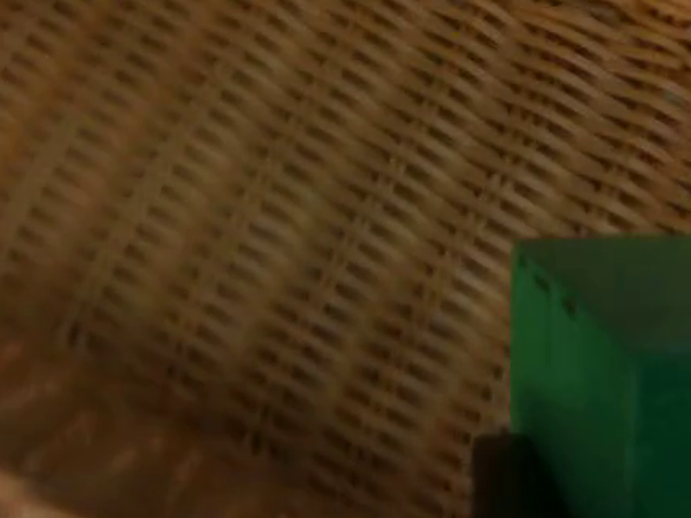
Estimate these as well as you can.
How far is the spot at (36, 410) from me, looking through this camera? 20.4 centimetres
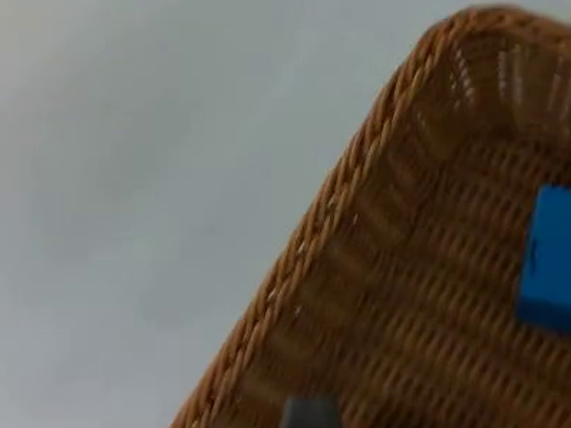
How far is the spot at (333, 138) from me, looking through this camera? 45.8 centimetres
